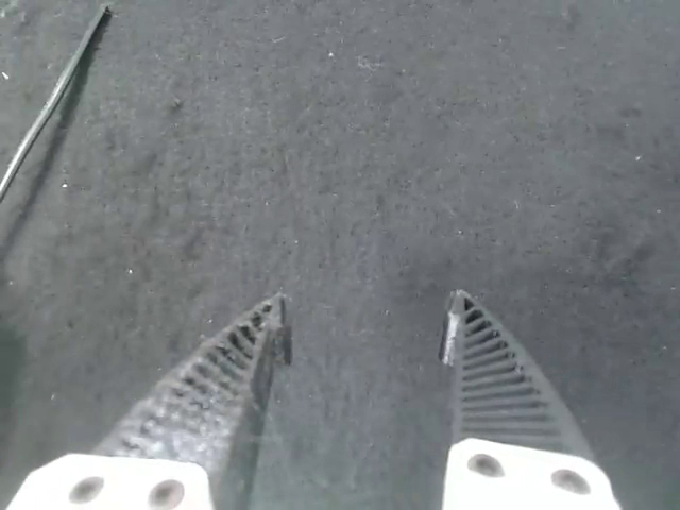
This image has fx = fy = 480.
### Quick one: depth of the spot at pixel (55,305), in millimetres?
Estimated at 187 millimetres.

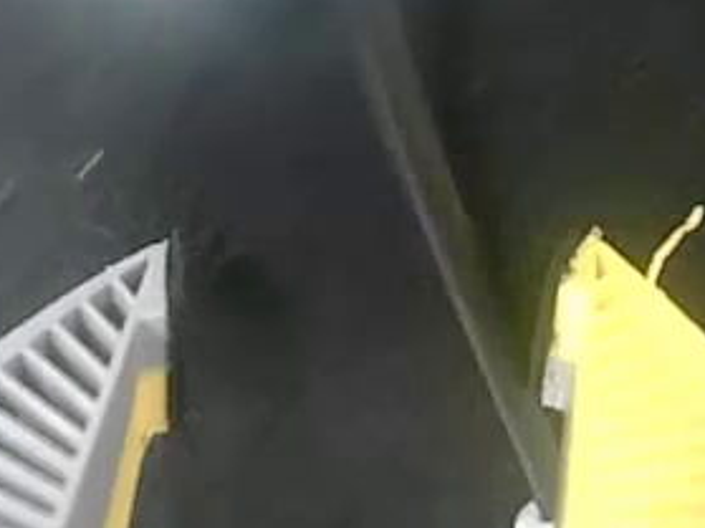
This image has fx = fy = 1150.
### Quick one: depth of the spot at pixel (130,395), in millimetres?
Estimated at 106 millimetres.

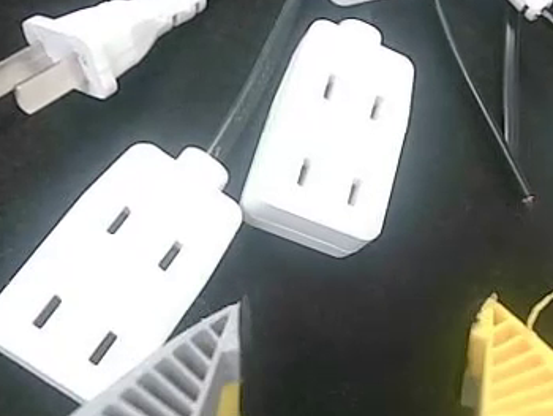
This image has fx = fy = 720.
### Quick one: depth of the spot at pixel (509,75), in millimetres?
Estimated at 190 millimetres.

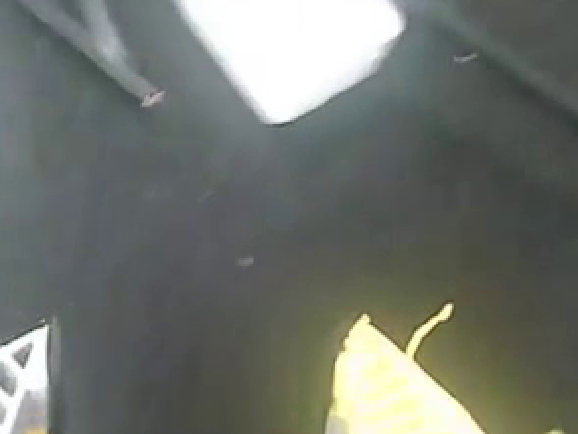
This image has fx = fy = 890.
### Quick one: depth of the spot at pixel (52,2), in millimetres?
Estimated at 188 millimetres.

